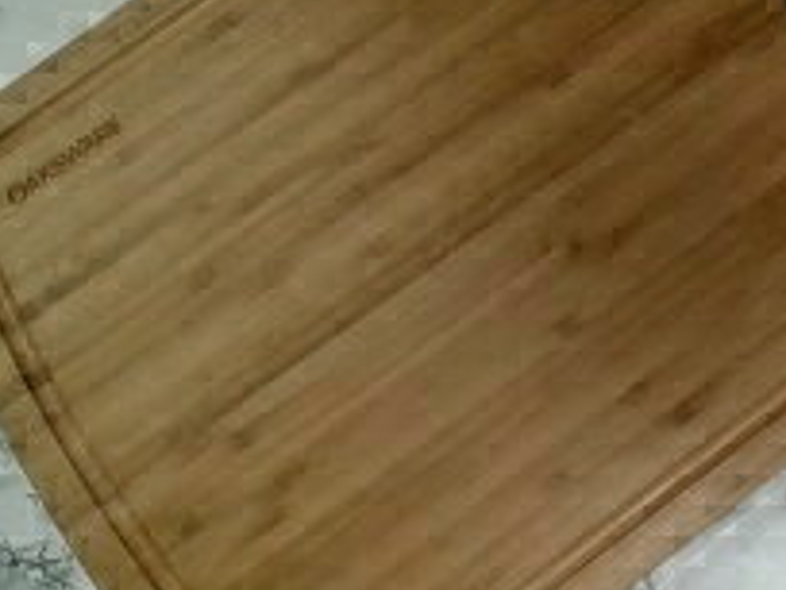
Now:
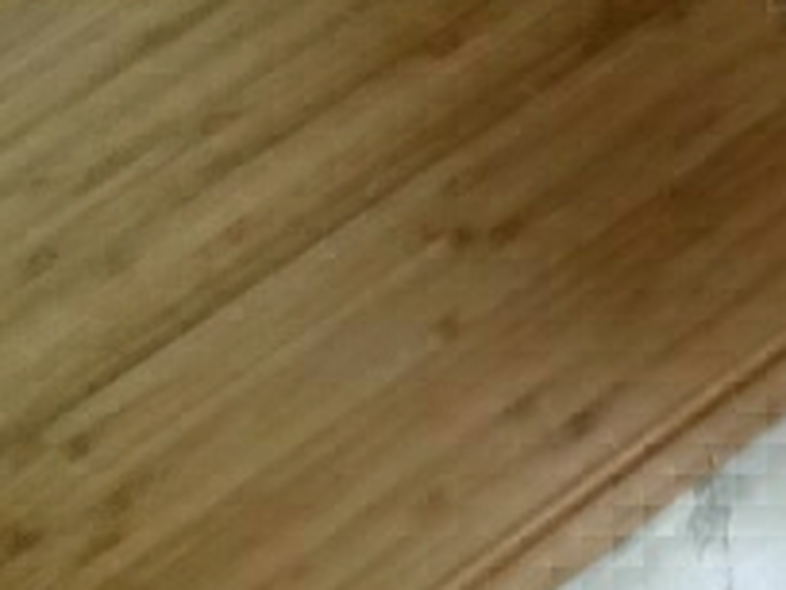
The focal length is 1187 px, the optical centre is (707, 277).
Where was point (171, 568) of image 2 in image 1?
[328, 545]
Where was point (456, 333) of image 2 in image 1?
[573, 332]
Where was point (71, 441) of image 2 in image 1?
[234, 435]
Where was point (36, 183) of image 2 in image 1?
[200, 207]
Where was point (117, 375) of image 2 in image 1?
[276, 375]
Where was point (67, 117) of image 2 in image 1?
[225, 149]
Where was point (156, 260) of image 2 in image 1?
[306, 272]
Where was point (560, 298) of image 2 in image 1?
[665, 297]
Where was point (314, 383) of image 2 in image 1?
[448, 378]
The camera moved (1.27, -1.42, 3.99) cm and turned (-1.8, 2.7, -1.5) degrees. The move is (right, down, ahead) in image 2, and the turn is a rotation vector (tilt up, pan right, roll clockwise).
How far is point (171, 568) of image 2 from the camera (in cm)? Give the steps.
In image 1: (328, 545)
Lens distortion: small
With the camera's turn undone = (328, 545) rotated by (1.8, -2.7, 1.5) degrees = (262, 499)
Shift in x = 262 − 171 = 91 px
Pixels from centre = 262 − 707 = -445 px
Depth = (focal length × move right − pixels from centre × move ahead) / shift = (1187 × 1.27 − (-445) × 3.99) / 91 = (1507.49 − (-1775.55)) / 91 = 3283.04 / 91 = 36.1 cm
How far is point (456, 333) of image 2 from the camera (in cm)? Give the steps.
In image 1: (573, 332)
Lens distortion: small
With the camera's turn undone = (573, 332) rotated by (1.8, -2.7, 1.5) degrees = (515, 291)
Shift in x = 515 − 456 = 59 px
Pixels from centre = 515 − 707 = -192 px
Depth = (focal length × move right − pixels from centre × move ahead) / shift = (1187 × 1.27 − (-192) × 3.99) / 59 = (1507.49 − (-766.08)) / 59 = 2273.57 / 59 = 38.5 cm
